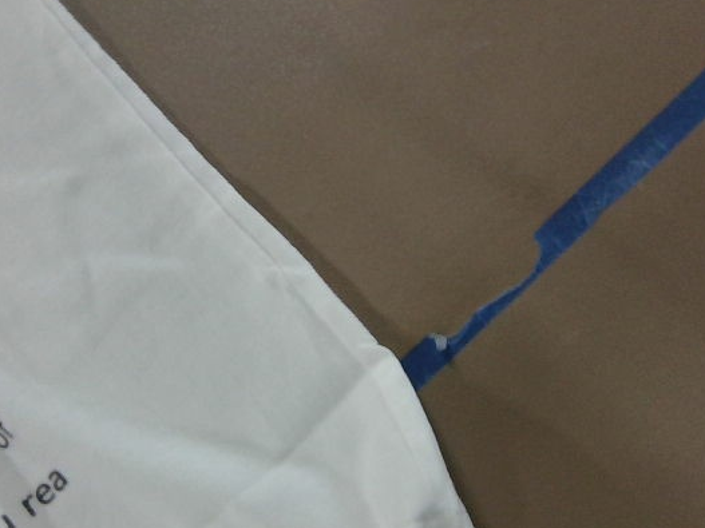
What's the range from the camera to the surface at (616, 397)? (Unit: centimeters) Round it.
I'd estimate 17 centimeters.
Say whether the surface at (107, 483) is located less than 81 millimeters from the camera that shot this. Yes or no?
No.
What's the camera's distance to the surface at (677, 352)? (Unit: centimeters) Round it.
It's 17 centimeters away.
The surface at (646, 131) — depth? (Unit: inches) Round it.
7 inches, roughly.
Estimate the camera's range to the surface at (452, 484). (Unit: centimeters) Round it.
18 centimeters.
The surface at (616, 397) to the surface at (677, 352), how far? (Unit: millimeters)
Looks like 21 millimeters.
